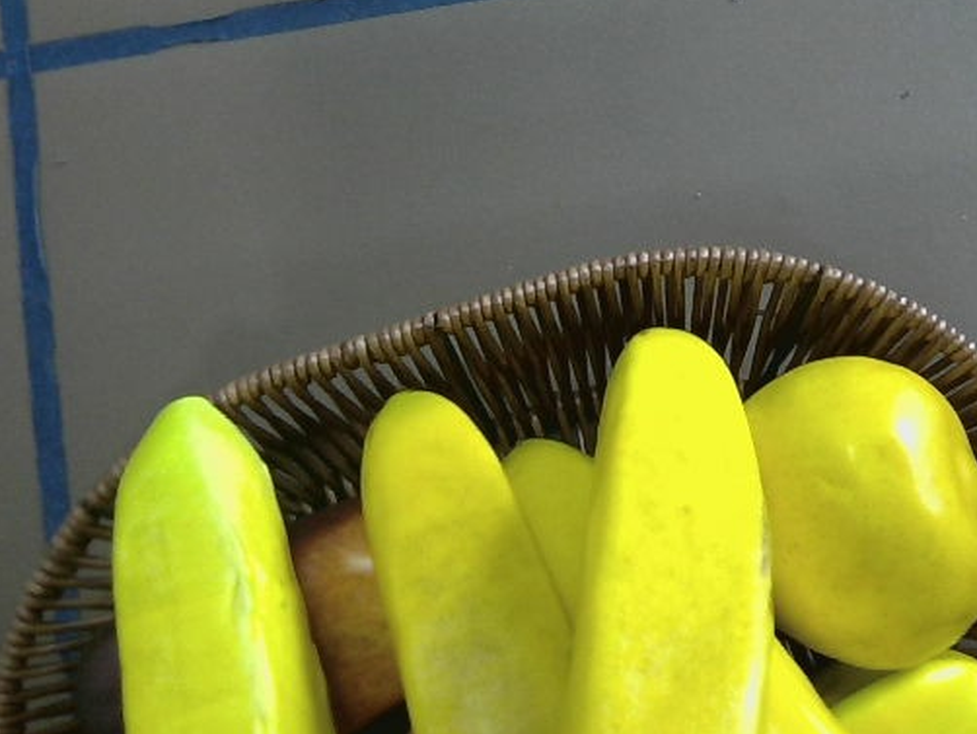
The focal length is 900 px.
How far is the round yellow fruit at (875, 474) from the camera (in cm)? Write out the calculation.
Actual size ≈ 7.5 cm
Endpoints: (859, 358), (902, 666)
Size in the image = sqrt((902 - 859)^2 + (666 - 358)^2) = 311 px
Distance = focal length * actual size / size in the image = 900 * 7.5 / 311 = 21.7 cm
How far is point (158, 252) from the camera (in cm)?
29.7
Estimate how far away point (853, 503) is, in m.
0.208
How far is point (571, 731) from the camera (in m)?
0.150
